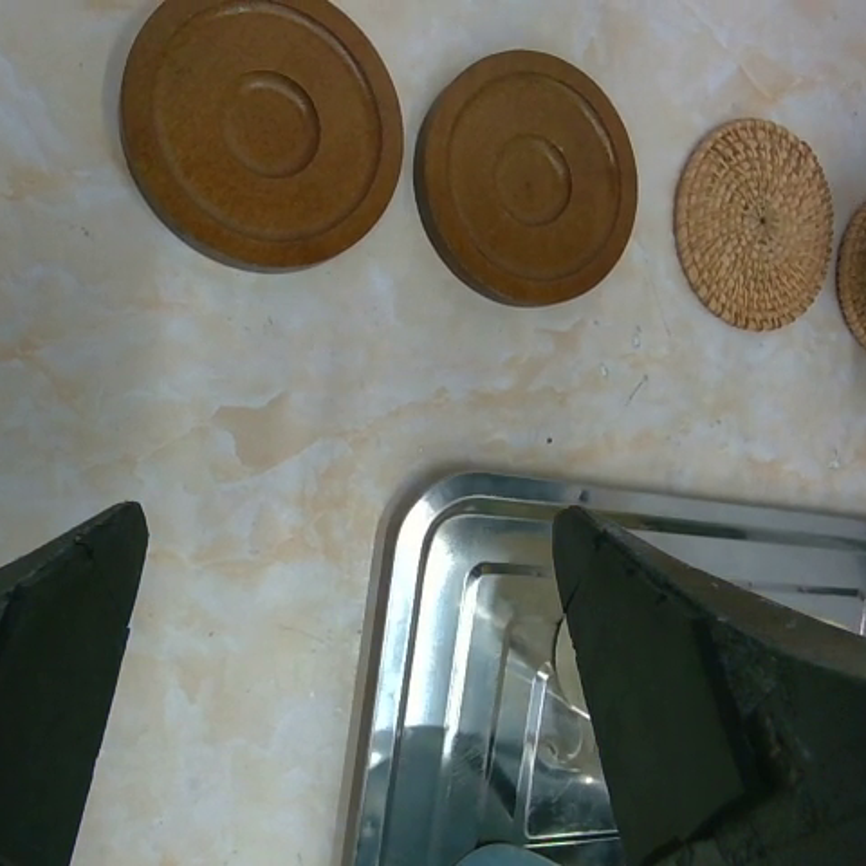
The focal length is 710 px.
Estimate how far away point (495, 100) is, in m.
0.299
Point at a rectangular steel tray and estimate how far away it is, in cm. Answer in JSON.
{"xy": [473, 749], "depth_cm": 31.9}
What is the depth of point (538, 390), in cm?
32.3
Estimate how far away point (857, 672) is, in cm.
6.4
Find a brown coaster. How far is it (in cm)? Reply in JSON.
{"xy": [260, 121], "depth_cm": 26.8}
